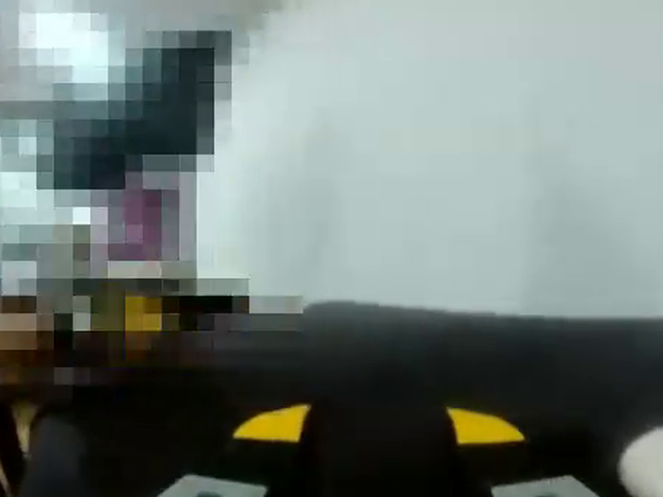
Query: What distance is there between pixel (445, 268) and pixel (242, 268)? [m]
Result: About 0.933 meters apart.
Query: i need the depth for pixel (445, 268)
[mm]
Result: It's about 621 millimeters away.
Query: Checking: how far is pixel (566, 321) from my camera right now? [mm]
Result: Looks like 378 millimeters.
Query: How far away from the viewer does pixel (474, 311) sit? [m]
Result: 0.564 meters from the camera.
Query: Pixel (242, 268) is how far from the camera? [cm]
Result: 130.7 centimeters.
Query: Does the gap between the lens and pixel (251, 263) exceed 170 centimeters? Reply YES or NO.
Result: NO
